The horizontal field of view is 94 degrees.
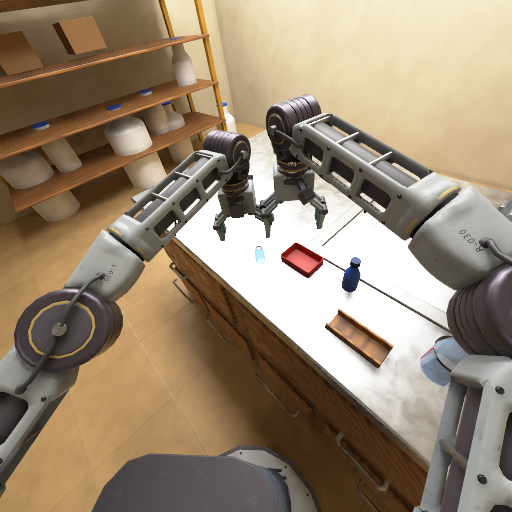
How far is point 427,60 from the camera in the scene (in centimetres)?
221.6

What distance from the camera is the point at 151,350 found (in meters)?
1.670

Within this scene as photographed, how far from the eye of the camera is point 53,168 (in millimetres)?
2961

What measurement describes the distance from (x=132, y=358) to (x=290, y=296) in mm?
1428

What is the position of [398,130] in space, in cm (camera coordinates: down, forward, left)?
(-143.9, 271.8, -163.3)

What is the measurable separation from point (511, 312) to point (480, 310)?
0.066 ft

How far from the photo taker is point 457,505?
19.5 cm

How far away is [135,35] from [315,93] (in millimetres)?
2483

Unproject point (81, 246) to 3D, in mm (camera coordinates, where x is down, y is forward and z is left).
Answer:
(-104, 2588, 1905)

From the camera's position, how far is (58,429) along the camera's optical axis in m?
1.409

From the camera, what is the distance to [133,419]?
1.393 metres

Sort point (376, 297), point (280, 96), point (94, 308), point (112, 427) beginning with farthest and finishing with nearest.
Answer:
point (280, 96) > point (112, 427) > point (376, 297) > point (94, 308)

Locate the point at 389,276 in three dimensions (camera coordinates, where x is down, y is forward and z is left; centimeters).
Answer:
(6.7, 77.9, -43.9)

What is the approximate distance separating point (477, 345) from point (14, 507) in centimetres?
209.4

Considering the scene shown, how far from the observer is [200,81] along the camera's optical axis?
318.9 cm

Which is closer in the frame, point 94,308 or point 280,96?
point 94,308

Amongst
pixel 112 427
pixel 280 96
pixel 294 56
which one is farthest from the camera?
pixel 280 96

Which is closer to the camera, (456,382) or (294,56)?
(456,382)

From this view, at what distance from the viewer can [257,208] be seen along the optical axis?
0.601m

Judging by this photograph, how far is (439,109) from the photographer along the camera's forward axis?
2.352 meters

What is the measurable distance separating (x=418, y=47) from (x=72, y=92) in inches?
152.96

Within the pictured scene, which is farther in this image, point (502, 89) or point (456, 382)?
point (502, 89)

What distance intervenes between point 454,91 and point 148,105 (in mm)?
3094
